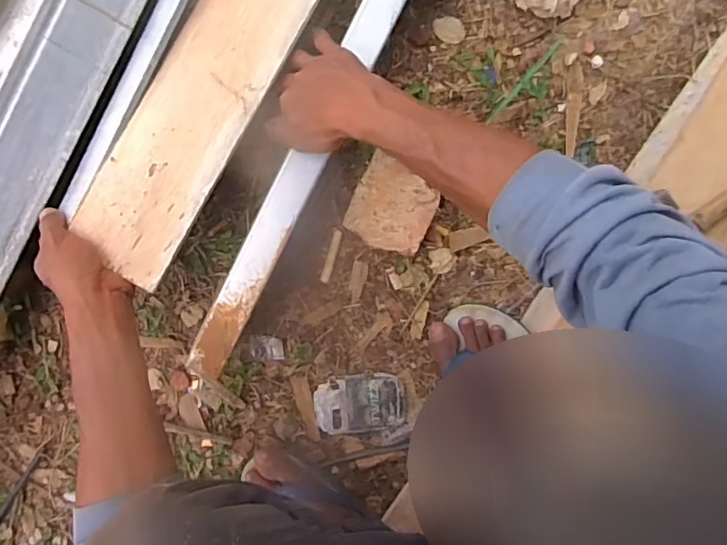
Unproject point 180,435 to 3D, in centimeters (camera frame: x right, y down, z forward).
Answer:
(-21.4, 19.0, 59.5)

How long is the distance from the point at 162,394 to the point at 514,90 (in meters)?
0.523

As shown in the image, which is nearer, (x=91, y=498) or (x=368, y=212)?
(x=91, y=498)

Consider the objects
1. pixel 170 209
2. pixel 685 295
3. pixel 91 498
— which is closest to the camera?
pixel 685 295

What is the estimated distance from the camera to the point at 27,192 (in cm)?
47.1

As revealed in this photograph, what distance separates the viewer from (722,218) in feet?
1.788

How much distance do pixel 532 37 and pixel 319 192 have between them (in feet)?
0.942

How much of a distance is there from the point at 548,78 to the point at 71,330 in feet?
1.774

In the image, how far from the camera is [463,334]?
0.583 metres

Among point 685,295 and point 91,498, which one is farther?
point 91,498

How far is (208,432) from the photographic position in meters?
0.599

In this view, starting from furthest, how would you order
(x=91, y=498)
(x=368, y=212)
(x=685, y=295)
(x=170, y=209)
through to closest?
(x=368, y=212)
(x=170, y=209)
(x=91, y=498)
(x=685, y=295)

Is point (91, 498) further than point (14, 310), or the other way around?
point (14, 310)

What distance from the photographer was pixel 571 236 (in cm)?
33.2

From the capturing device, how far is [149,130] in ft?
1.545

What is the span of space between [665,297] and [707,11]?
0.437 meters

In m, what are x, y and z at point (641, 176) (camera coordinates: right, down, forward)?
(0.293, -0.102, 0.570)

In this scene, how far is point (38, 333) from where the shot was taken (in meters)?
0.578

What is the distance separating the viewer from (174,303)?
58.6 centimetres

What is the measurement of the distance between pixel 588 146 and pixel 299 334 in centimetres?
38.4

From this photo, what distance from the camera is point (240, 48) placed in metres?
0.477

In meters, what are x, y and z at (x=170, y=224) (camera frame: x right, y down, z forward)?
(-0.176, -0.044, 0.463)

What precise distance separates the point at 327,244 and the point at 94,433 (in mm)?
303
